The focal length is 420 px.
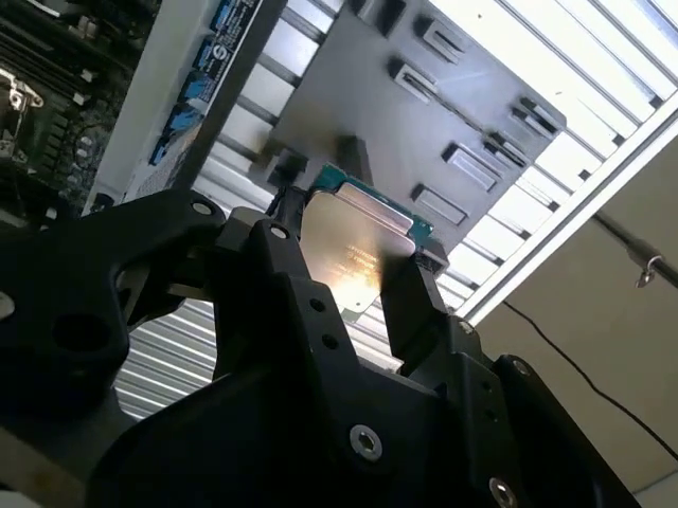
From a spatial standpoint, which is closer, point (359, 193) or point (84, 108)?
point (359, 193)

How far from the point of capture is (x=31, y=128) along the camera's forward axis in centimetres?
35.1

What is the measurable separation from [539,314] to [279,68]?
4.749ft

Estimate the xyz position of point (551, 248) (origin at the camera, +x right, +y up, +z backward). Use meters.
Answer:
(0.228, 0.005, -0.447)

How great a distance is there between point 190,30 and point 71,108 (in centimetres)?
22.5

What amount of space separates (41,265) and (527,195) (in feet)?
1.397

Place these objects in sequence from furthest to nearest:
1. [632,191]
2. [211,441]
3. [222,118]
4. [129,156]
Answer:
[632,191] → [222,118] → [129,156] → [211,441]

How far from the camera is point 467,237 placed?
0.441m

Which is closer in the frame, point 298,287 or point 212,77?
point 298,287

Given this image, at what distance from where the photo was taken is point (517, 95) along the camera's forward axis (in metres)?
0.359

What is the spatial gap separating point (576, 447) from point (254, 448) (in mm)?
69

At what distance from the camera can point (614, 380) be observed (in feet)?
5.593

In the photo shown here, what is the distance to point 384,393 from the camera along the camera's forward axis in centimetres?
8.2

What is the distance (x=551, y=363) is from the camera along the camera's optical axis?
5.444ft

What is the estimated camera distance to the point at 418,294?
5.12 inches

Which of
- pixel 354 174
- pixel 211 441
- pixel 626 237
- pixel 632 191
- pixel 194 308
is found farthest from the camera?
pixel 632 191

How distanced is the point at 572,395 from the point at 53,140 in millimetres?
2018

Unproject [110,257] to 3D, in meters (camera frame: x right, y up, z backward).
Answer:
(-0.042, -0.001, -0.077)

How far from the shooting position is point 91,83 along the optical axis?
322 mm

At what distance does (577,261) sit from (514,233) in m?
1.134

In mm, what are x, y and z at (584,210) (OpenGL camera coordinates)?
(251, 44, -424)

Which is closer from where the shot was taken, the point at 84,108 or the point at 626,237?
the point at 84,108

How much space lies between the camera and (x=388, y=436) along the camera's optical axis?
6.5 cm
